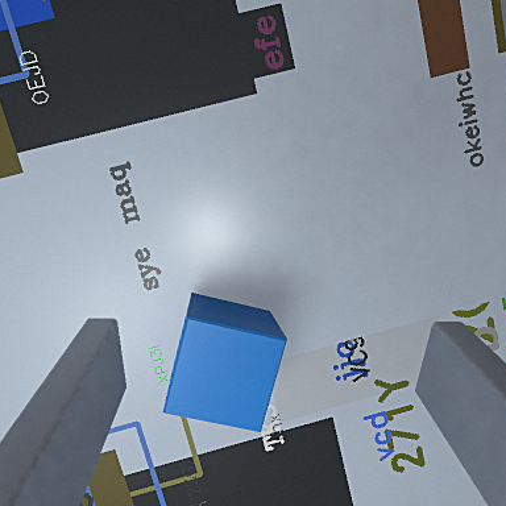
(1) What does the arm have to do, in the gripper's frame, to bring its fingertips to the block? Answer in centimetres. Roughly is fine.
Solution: Seen from the gripper's frame, the fingertips reach the block by moving 1 cm left, 5 cm down and 5 cm forward.
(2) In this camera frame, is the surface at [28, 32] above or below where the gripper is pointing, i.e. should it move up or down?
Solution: Pointing the TCP at the surface at [28, 32] means moving it in the image up.
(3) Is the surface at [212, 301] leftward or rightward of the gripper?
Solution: Compared with the jaws, the surface at [212, 301] is off to the left.
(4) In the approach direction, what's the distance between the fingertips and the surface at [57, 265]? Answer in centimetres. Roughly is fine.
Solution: Ignoring sideways offset, the surface at [57, 265] is ahead of the fingertips along the gripper's pointing direction by 10 cm.
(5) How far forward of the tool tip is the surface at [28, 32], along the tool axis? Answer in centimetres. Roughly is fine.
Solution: The axial distance from the jaws to the surface at [28, 32] is 13 cm.
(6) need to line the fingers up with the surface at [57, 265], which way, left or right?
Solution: Compared with the jaws, the surface at [57, 265] is off to the left.
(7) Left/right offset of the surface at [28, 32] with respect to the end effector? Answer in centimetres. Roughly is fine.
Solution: The sideways correction needed to align the end effector with the surface at [28, 32] is 11 cm left.
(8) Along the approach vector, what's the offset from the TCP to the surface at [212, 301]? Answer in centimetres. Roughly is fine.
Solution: Counting only the direction the gripper points, the surface at [212, 301] is ahead of the jaw tips by 9 cm.
